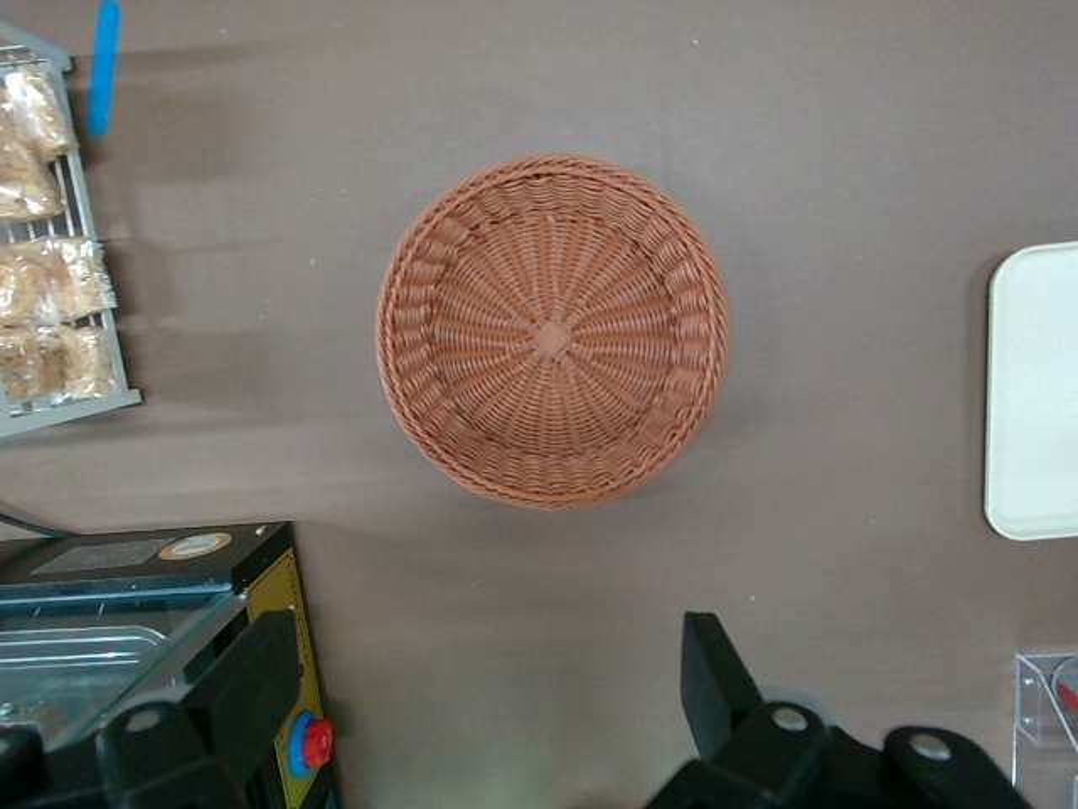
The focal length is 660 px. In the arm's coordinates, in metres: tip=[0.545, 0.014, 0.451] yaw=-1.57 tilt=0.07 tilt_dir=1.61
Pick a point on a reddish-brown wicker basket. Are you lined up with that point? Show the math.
Reddish-brown wicker basket: pixel (556, 319)
Where the gripper would land: (562, 390)
Offset right in the picture ≈ -0.005 m
Offset up in the picture ≈ 0.063 m
Picture right, in the arm's axes = (cos(yaw), sin(yaw)) = (cos(-1.57), sin(-1.57)) = (0.001, -1.000)
Picture up, in the arm's axes = (-sin(yaw), cos(yaw)) = (1.000, 0.001)
Move = offset right × picture right + offset up × picture up = -0.005 × (0.001, -1.000) + 0.063 × (1.000, 0.001) = (0.063, 0.005) m
Goal = tip + move = (0.545, 0.014) + (0.063, 0.005) = (0.608, 0.019) m
Length of the move = √(0.063² + 0.005²) = 0.063 m
Lined up (within 0.02 m)? 0.063 ≥ 0.02, so no
